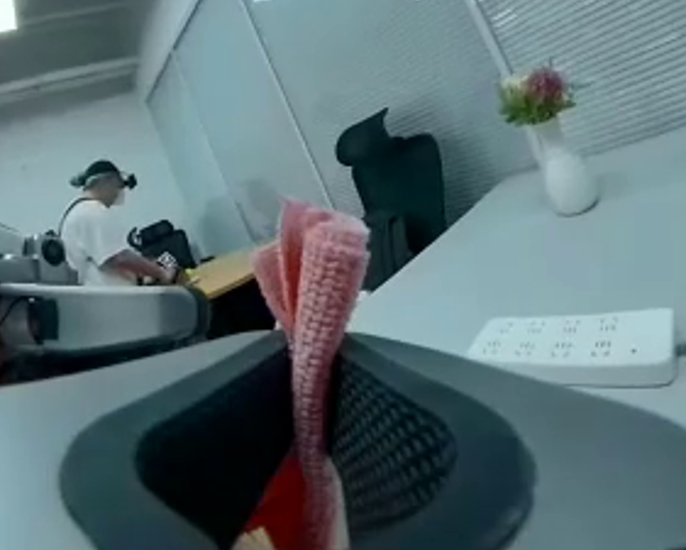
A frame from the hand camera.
* **distance camera to the spot at pixel x=216, y=1:** 1.8m
* **farther target (the spot at pixel x=465, y=81, the spot at pixel x=142, y=111):** the spot at pixel x=142, y=111
* **the spot at pixel x=30, y=103 depth estimate:** 2.9m
* **less depth (the spot at pixel x=377, y=475 vs the spot at pixel x=328, y=194):** the spot at pixel x=377, y=475
* **the spot at pixel x=42, y=167 z-depth:** 3.0m
* **range the spot at pixel x=30, y=103 to the spot at pixel x=142, y=111:** 1.3m
